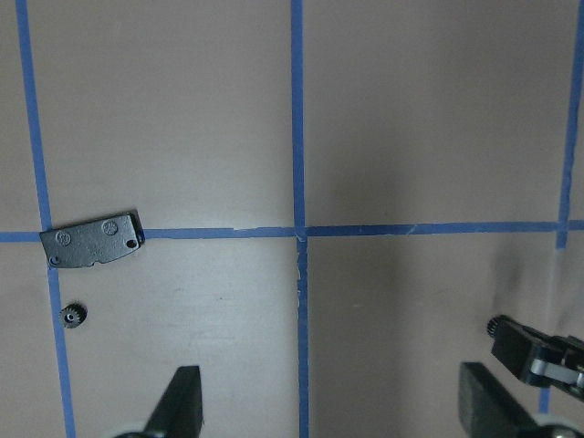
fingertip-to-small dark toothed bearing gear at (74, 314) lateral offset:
left: 22.4 cm
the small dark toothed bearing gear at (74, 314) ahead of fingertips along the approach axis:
23.6 cm
